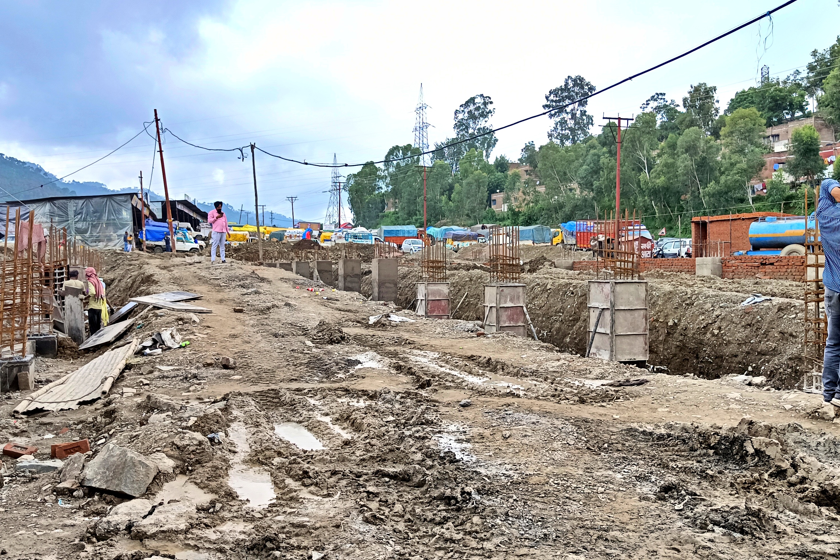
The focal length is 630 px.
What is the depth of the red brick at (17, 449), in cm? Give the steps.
Edges: (3, 447), (36, 452)
True size ≈ 26.0 cm
Apparent size = √((36 − 3)² + (452 − 447)²) = 33 px
Depth = focal length × true size ÷ apparent size = 630 × 26.0 ÷ 33 = 496.4 cm
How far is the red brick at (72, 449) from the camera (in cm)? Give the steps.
Edges: (50, 453), (89, 446)
True size ≈ 31.2 cm
Apparent size = √((89 − 50)² + (453 − 446)²) = 40 px
Depth = focal length × true size ÷ apparent size = 630 × 31.2 ÷ 40 = 491.4 cm
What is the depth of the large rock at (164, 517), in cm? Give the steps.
Edges: (133, 526), (196, 516)
True size ≈ 35.4 cm
Apparent size = √((196 − 133)² + (526 − 516)²) = 64 px
Depth = focal length × true size ÷ apparent size = 630 × 35.4 ÷ 64 = 348.5 cm
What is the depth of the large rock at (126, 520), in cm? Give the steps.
Edges: (96, 537), (147, 499)
True size ≈ 35.9 cm
Apparent size = √((147 − 96)² + (537 − 499)²) = 64 px
Depth = focal length × true size ÷ apparent size = 630 × 35.9 ÷ 64 = 353.4 cm
